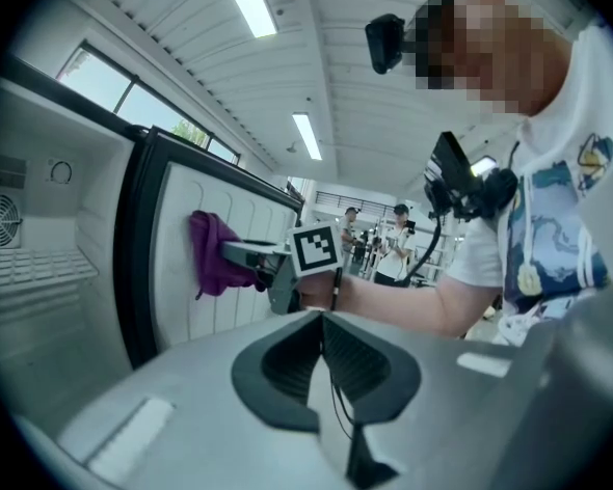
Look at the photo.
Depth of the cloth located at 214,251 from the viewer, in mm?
Estimated at 229 mm.
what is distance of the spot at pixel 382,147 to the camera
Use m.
2.139 m from the camera.
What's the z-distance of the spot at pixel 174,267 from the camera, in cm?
It's 19.5 cm away.
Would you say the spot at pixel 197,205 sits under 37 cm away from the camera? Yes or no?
Yes
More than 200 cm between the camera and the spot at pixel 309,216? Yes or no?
Yes
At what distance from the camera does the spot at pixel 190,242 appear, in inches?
Its depth is about 8.4 in.
